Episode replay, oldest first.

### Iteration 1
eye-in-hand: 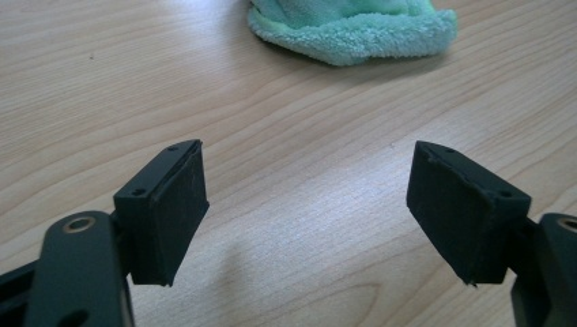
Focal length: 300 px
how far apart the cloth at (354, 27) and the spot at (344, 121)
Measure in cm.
~5.4 centimetres


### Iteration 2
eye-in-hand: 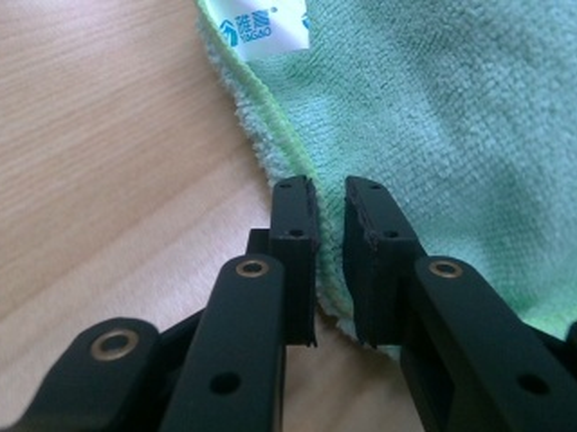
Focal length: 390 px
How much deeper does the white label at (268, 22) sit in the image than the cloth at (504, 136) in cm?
~2.2 centimetres

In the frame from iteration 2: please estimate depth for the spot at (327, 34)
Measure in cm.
~12.0 centimetres

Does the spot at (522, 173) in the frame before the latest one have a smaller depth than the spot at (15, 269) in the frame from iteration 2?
No

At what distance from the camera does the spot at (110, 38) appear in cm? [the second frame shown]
~14.0 centimetres

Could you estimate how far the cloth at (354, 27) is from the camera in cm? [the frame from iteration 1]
~16.7 centimetres

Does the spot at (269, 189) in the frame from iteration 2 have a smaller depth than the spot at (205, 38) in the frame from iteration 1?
Yes

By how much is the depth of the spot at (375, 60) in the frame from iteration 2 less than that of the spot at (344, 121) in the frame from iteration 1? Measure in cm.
5.0 centimetres

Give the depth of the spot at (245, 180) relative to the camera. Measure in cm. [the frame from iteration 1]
~14.5 centimetres

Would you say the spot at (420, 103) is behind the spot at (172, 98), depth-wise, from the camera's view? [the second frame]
No

